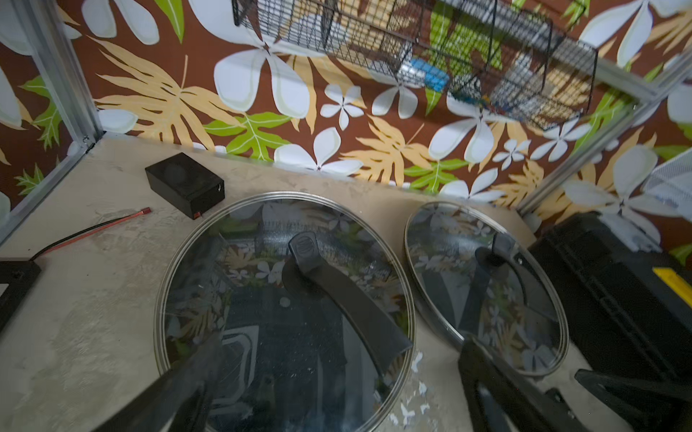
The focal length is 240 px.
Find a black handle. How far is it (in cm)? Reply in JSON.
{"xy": [385, 341], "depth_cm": 20.3}
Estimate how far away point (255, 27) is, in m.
0.418
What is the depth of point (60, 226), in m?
0.346
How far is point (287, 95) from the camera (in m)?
0.504
